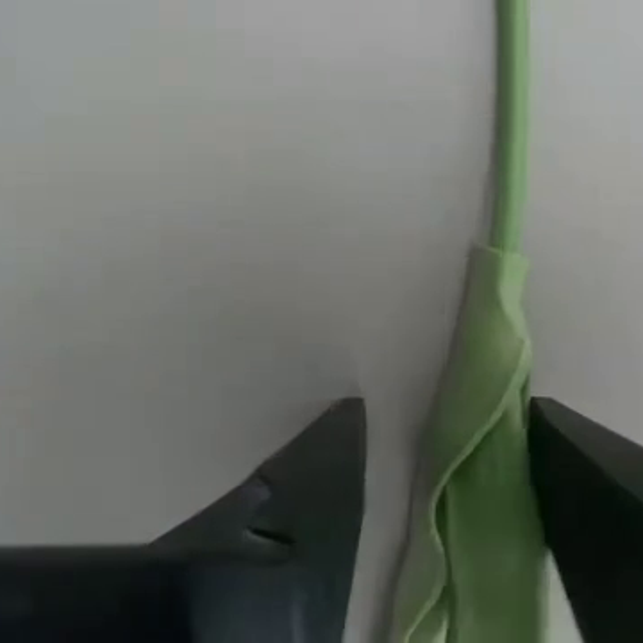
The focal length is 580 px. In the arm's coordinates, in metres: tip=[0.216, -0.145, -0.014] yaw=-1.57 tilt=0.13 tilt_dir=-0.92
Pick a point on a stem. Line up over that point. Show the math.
Stem: pixel (474, 468)
Going straight down, the gripper lands at: (435, 399)
Error right in the image ≈ 0.007 m
Error up in the image ≈ -0.012 m
Image right, in the arm's axes = (cos(yaw), sin(yaw)) = (cos(-1.57), sin(-1.57)) = (0.001, -1.000)
Image up, in the arm's axes = (-sin(yaw), cos(yaw)) = (1.000, 0.001)
Move = error right × image right + error up × image up = 0.007 × (0.001, -1.000) + (-0.012) × (1.000, 0.001) = (-0.012, -0.007) m
Target = tip + move = (0.216, -0.145) + (-0.012, -0.007) = (0.204, -0.152) m
Distance to move = √((-0.012)² + (-0.007)²) = 0.014 m
Lined up before moving (within 0.02 m)? 0.014 < 0.02, so yes
